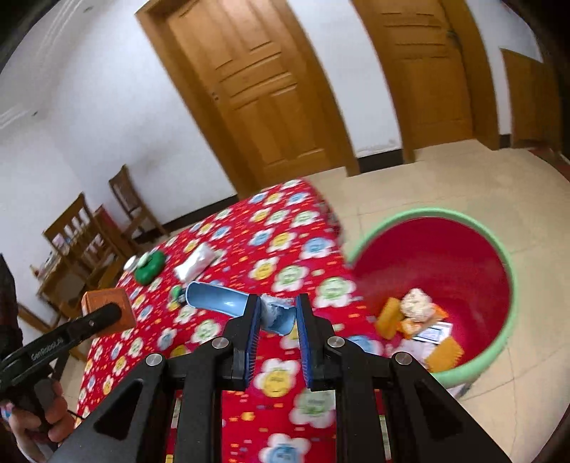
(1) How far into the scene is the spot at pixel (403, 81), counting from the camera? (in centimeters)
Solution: Maybe 108.4 cm.
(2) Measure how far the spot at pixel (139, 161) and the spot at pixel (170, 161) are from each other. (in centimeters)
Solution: 37.0 cm
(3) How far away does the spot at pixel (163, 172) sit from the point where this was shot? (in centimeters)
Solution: Somewhere near 170.3 cm.
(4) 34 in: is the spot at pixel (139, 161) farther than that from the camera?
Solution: yes
